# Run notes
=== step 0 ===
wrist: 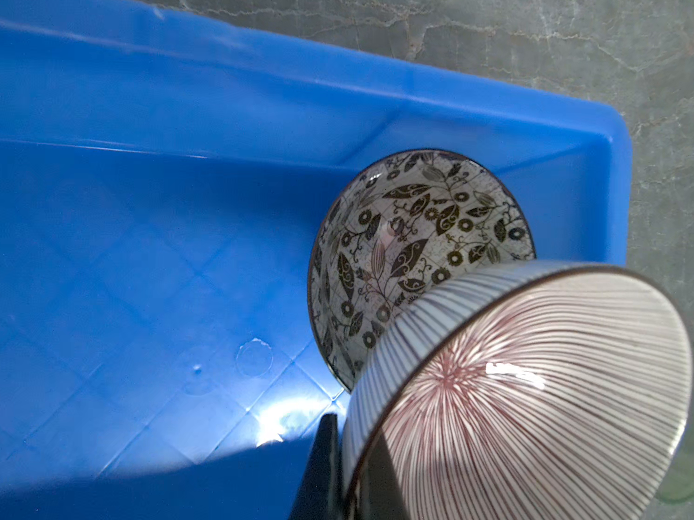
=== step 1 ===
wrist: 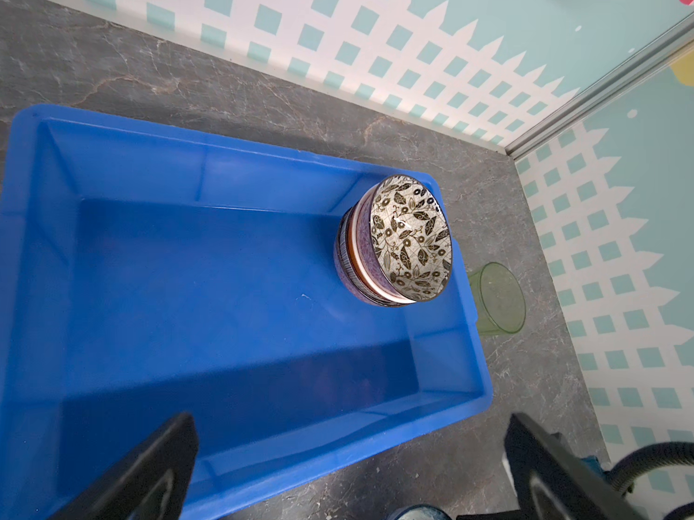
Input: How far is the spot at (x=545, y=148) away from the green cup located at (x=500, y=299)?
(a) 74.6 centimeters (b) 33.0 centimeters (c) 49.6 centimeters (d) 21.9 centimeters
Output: c
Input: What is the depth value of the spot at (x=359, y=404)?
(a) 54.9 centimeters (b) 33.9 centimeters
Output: b
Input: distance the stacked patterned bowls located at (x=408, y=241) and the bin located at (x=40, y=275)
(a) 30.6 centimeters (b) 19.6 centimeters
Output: a
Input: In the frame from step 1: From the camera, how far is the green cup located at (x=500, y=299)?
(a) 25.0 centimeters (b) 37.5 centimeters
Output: b
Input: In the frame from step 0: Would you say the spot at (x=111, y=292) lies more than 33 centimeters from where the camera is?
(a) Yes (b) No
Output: b
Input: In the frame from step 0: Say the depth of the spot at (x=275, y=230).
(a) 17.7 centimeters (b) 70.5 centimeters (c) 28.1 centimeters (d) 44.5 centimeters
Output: a
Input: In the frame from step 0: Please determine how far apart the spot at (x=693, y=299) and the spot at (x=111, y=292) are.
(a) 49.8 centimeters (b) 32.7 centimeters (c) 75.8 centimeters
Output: a
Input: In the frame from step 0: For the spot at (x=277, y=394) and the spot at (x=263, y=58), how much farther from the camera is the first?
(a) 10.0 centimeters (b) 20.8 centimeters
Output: a
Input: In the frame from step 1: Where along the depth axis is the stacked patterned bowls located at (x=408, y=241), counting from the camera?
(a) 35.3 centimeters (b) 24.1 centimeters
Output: a
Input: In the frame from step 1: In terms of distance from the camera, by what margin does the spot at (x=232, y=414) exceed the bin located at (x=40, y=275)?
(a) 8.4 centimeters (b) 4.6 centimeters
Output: a
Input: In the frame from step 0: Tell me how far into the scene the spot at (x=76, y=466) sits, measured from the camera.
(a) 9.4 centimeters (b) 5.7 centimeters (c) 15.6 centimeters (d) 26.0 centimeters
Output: c
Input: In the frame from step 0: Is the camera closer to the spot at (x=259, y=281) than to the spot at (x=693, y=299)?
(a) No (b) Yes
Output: b
